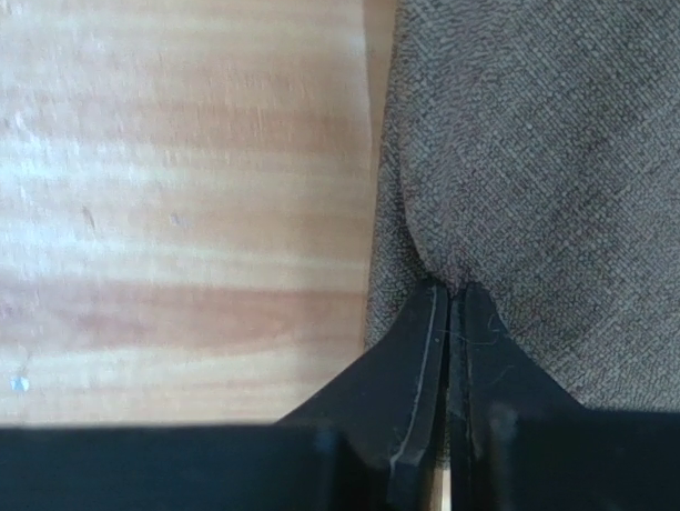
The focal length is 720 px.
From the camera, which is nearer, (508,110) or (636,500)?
(636,500)

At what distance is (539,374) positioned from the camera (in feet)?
0.30

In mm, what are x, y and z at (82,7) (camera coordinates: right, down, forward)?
(-43, -42, 126)

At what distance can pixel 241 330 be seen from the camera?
0.15 metres

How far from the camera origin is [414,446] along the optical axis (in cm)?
7.3

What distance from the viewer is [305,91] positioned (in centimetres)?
13.5

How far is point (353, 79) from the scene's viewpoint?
135mm

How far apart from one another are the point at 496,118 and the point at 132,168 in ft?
0.23

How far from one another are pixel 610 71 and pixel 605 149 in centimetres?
1.7

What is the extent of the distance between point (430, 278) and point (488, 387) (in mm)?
61

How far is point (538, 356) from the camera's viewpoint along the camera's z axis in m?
0.16

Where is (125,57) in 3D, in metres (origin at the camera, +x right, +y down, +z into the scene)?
(-0.037, -0.035, 0.130)

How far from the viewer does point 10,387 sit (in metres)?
0.15

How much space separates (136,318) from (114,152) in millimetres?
33

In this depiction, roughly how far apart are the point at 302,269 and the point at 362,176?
0.02 meters

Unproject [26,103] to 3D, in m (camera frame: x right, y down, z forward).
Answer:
(-0.053, -0.026, 0.131)

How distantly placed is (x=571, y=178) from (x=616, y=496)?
12.9cm

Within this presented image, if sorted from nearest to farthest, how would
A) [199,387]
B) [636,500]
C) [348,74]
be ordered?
[636,500]
[348,74]
[199,387]

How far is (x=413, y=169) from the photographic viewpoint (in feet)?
0.47

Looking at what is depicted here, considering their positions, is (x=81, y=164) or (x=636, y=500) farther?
(x=81, y=164)

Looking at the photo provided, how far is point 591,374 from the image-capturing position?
0.17 meters

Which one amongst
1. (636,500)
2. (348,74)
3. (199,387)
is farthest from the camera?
(199,387)

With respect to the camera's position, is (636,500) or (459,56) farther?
(459,56)
